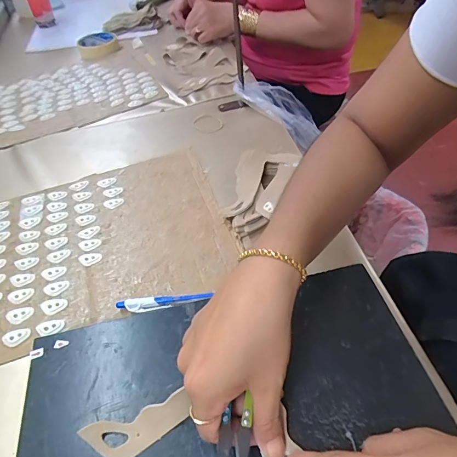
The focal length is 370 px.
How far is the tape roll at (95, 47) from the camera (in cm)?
80.0
